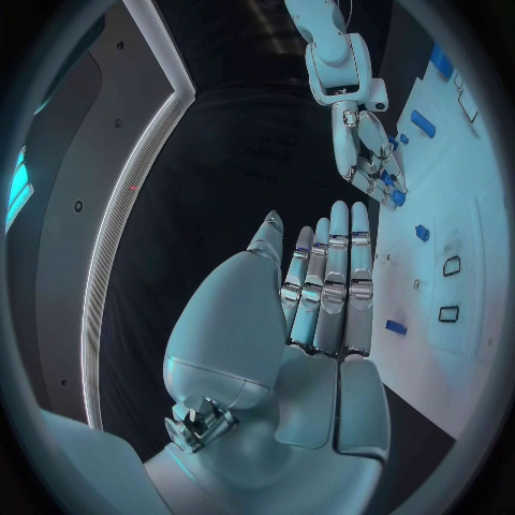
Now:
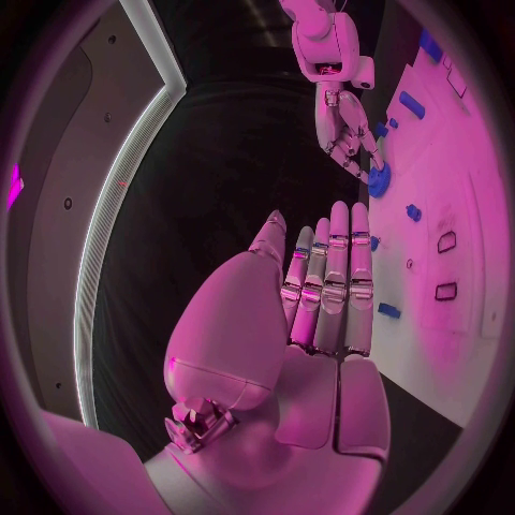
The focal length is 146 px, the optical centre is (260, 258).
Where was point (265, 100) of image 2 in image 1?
[274, 106]
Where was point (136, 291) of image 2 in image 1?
[144, 293]
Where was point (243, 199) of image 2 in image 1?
[252, 206]
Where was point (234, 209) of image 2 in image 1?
[243, 216]
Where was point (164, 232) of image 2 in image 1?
[173, 236]
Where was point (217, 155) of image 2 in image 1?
[226, 161]
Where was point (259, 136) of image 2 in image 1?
[268, 143]
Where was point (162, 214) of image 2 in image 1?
[171, 218]
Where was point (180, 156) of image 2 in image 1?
[190, 161]
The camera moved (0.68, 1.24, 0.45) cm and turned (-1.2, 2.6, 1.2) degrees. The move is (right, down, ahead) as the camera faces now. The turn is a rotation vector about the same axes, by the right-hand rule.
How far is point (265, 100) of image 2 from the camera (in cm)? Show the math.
In image 1: (274, 106)
Lens distortion: small
Without the rotation = (274, 106) rotated by (1.2, -2.6, -1.2) degrees = (264, 100)
Disparity in x = 264 - 265 = -1 px, too small to triangulate
Depth by eye ~ 71.3 cm
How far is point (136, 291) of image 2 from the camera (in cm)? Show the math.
In image 1: (144, 293)
Lens distortion: too large to triangulate
Depth by eye ~ 63.4 cm
